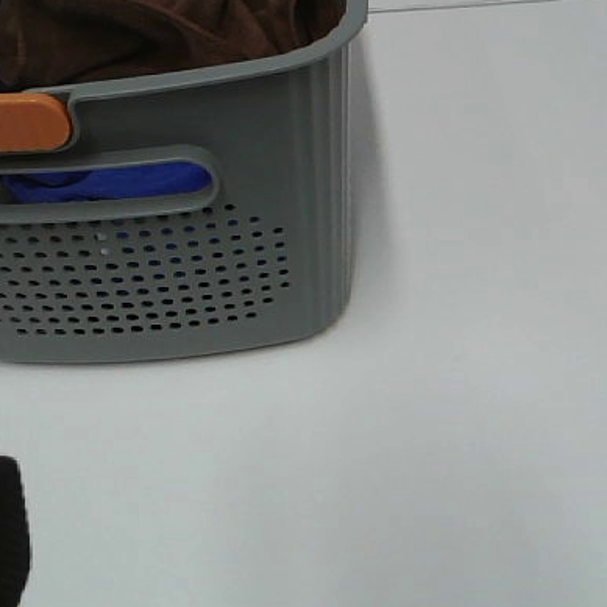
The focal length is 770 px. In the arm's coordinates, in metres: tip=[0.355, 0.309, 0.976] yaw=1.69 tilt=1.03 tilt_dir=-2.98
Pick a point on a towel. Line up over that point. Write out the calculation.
Towel: at (153, 19)
Spot straight below the gripper: below the picture
Gap right in the picture ≈ -0.107 m
Gap up in the picture ≈ 0.343 m
Picture right, in the arm's axes = (cos(yaw), sin(yaw)) = (cos(1.69), sin(1.69)) = (-0.119, 0.993)
Picture up, in the arm's axes = (-sin(yaw), cos(yaw)) = (-0.993, -0.119)
Move = gap right · picture right + gap up · picture up = -0.107 · (-0.119, 0.993) + 0.343 · (-0.993, -0.119) = (-0.328, -0.147) m
Goal = tip + move = (0.355, 0.309) + (-0.328, -0.147) = (0.027, 0.162) m
Distance to move = √((-0.328)² + (-0.147)²) = 0.359 m
Lined up already (within 0.02 m)? 0.359 ≥ 0.02, so no
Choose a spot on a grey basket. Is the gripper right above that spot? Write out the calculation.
Grey basket: at (153, 278)
Spot straight below the gripper: below the picture
Gap right in the picture ≈ -0.098 m
Gap up in the picture ≈ 0.197 m
Picture right, in the arm's axes = (cos(yaw), sin(yaw)) = (cos(1.69), sin(1.69)) = (-0.119, 0.993)
Picture up, in the arm's axes = (-sin(yaw), cos(yaw)) = (-0.993, -0.119)
Move = gap right · picture right + gap up · picture up = -0.098 · (-0.119, 0.993) + 0.197 · (-0.993, -0.119) = (-0.184, -0.121) m
Goal = tip + move = (0.355, 0.309) + (-0.184, -0.121) = (0.171, 0.188) m
Distance to move = √((-0.184)² + (-0.121)²) = 0.220 m
Lined up (within 0.02 m)? 0.220 ≥ 0.02, so no
